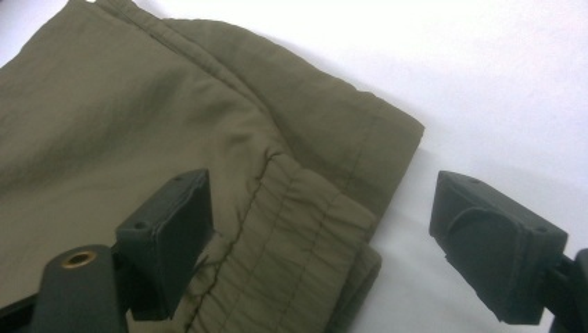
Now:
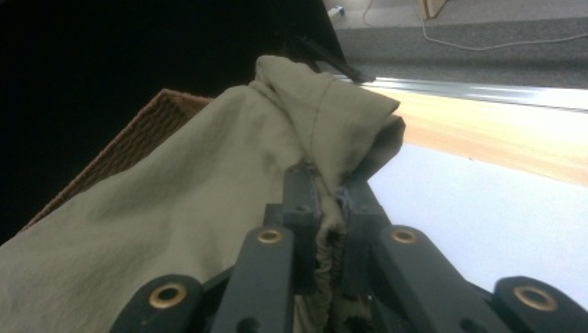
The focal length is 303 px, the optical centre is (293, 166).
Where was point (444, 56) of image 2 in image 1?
out of view
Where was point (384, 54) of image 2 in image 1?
out of view
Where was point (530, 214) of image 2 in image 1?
out of view
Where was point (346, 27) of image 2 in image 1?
out of view
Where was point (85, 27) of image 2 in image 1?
out of view
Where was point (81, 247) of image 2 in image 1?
out of view
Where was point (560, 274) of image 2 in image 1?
[331, 27]
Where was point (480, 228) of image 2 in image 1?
out of view
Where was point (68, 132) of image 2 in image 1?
out of view
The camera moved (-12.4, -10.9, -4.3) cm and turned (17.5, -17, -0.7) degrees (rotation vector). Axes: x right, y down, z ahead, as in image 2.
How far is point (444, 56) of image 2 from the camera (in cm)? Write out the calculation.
In image 1: out of view, so can't triangulate
Depth: about 139.4 cm
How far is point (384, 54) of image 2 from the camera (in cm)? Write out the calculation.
In image 1: out of view, so can't triangulate
Depth: about 161.3 cm
